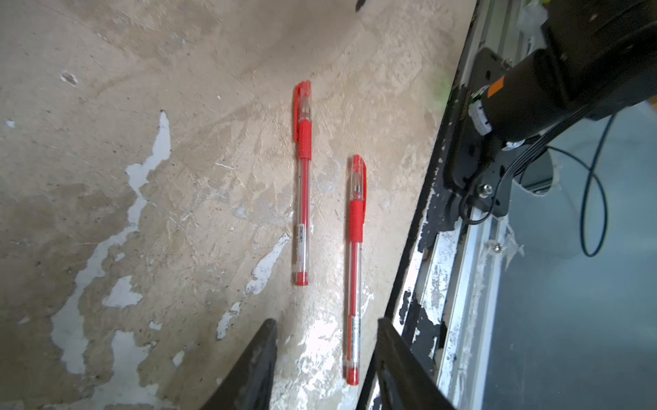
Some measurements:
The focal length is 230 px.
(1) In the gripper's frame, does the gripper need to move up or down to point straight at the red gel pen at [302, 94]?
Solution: Go up.
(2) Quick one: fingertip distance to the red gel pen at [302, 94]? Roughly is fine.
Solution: Close to 16 centimeters.
